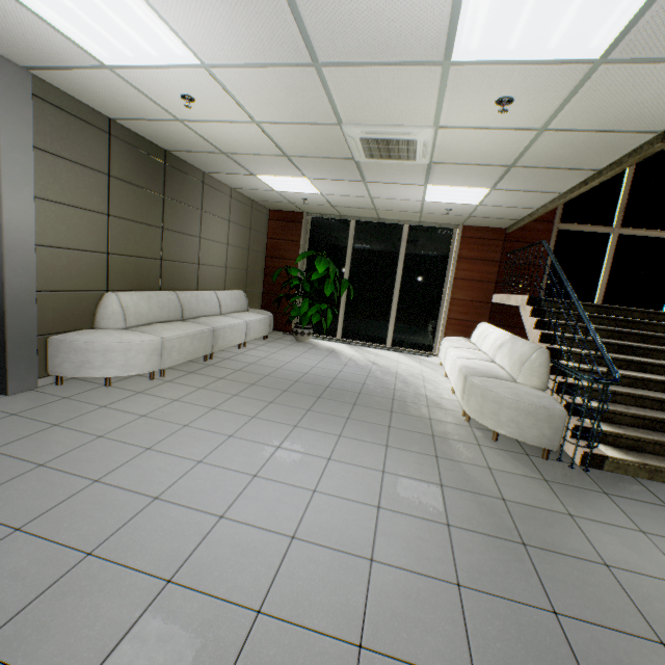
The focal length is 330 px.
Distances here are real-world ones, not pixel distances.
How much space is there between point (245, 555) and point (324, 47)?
3452 mm

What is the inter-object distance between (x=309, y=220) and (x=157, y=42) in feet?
21.3

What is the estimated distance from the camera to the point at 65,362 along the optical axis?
3867 millimetres

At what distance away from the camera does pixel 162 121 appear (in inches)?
161

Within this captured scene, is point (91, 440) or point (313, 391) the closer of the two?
point (91, 440)

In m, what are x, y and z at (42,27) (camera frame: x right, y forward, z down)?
(-2.27, 2.60, -2.38)

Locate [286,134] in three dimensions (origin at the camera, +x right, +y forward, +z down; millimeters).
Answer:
(-563, 4047, -2409)

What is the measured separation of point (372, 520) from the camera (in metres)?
2.34

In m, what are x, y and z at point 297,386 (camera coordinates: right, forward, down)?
(-0.52, 4.98, 0.80)

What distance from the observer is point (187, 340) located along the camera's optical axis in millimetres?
5000

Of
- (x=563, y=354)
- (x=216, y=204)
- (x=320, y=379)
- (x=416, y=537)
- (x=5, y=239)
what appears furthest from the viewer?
(x=216, y=204)

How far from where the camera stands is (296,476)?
9.00 feet

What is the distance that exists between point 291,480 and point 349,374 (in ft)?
11.0

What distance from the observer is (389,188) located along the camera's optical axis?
577 centimetres

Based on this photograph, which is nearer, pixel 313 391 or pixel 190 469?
pixel 190 469

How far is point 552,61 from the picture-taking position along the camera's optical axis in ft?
7.64

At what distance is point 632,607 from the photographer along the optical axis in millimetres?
1893

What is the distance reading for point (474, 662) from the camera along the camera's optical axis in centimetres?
151

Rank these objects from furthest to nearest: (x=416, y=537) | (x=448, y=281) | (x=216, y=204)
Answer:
1. (x=448, y=281)
2. (x=216, y=204)
3. (x=416, y=537)

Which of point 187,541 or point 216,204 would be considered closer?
point 187,541

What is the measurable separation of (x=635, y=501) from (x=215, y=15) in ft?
16.8

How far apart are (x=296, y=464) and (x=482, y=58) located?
3440 millimetres

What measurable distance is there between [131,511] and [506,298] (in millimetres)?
7158
